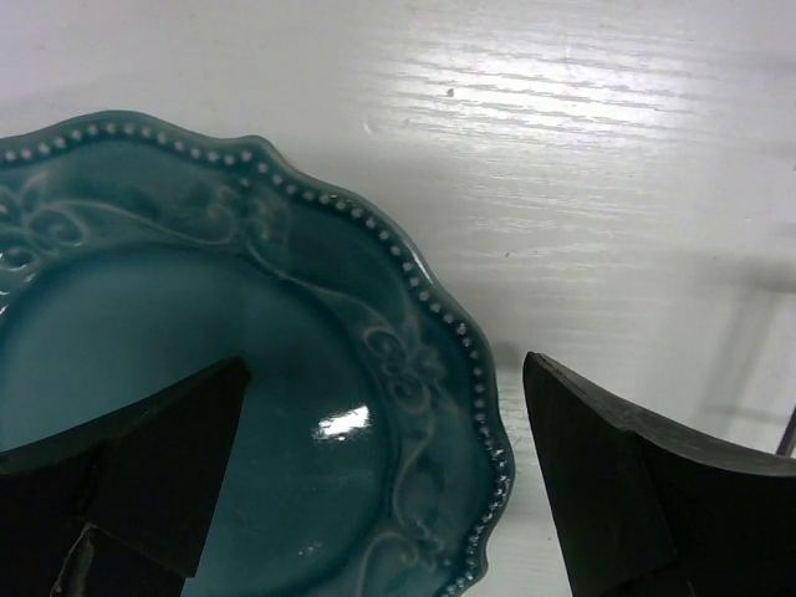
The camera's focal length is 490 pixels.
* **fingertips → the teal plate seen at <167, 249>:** 72 mm
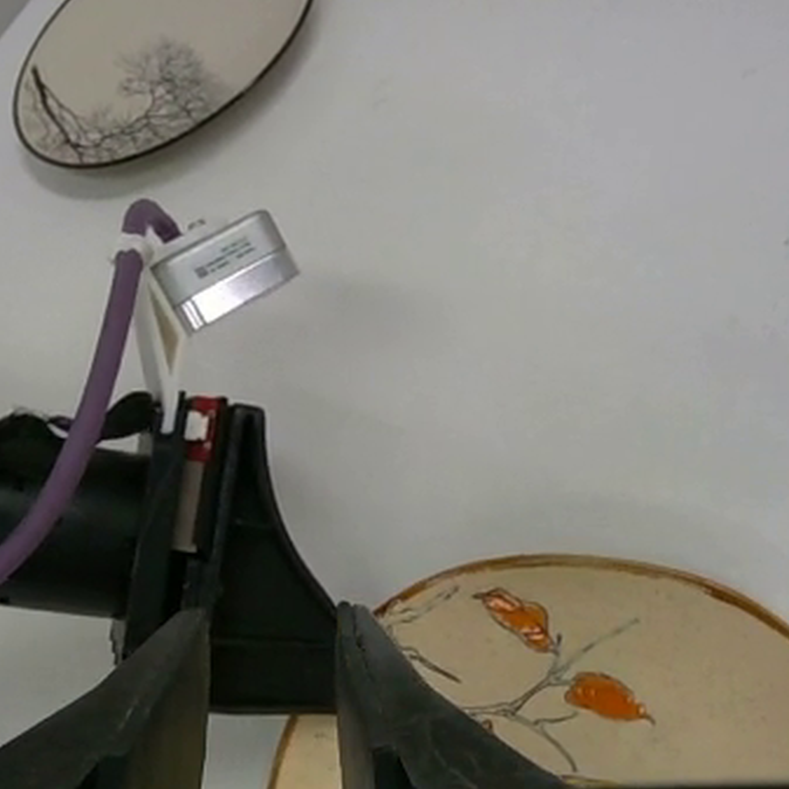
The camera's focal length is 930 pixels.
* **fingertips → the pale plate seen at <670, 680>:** 201 mm
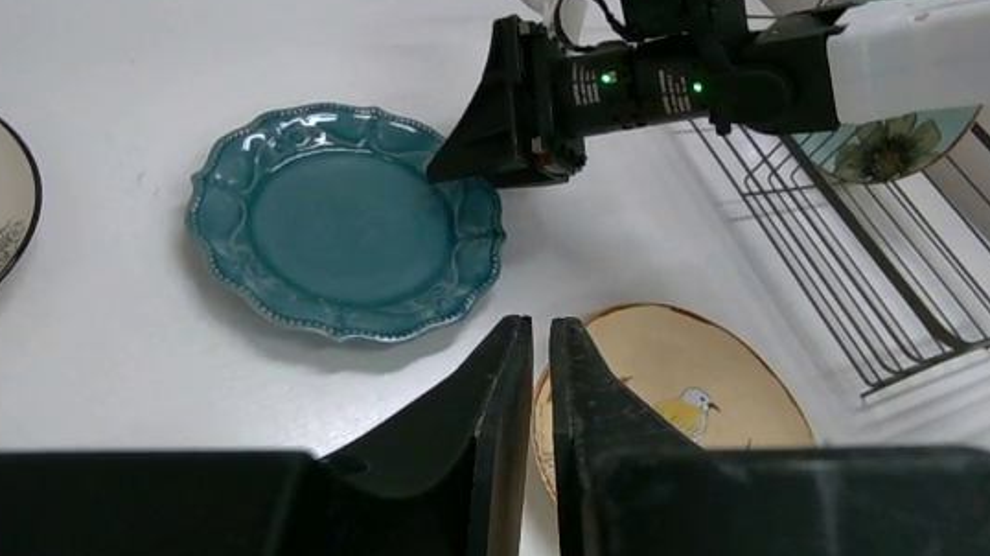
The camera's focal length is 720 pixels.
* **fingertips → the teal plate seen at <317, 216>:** 374 mm
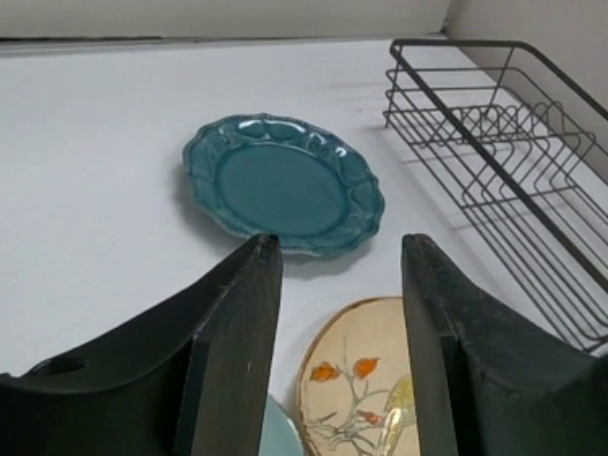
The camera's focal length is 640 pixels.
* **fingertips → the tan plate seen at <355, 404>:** 370 mm
